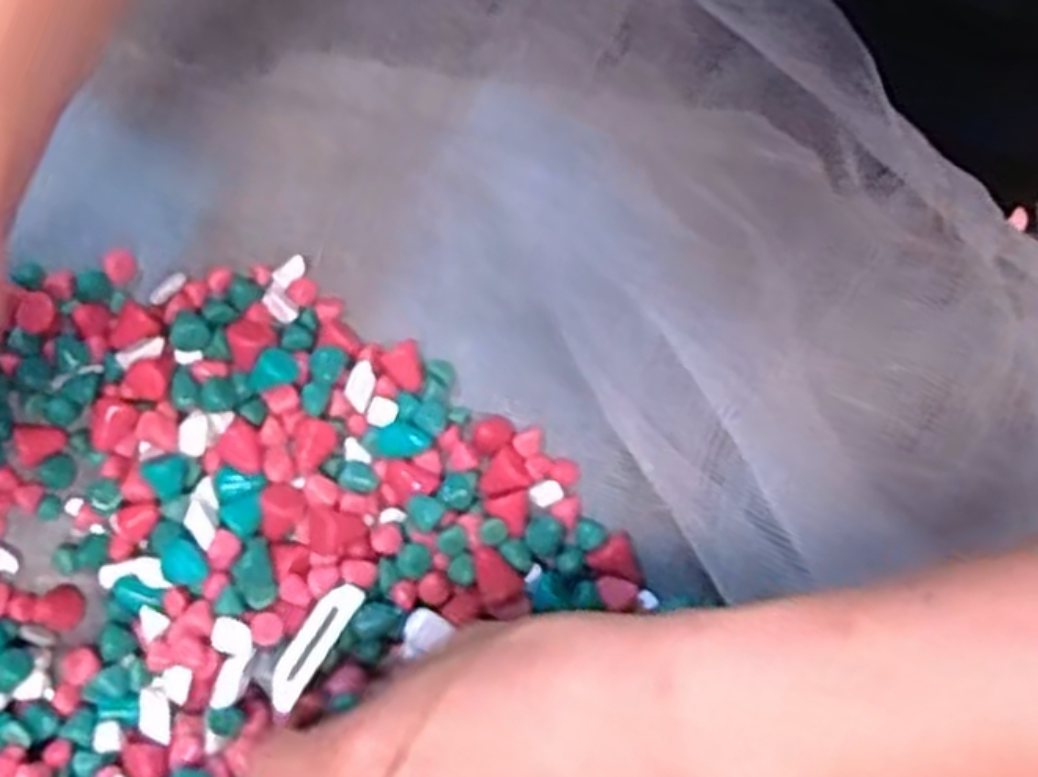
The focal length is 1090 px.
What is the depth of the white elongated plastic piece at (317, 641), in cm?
32.6
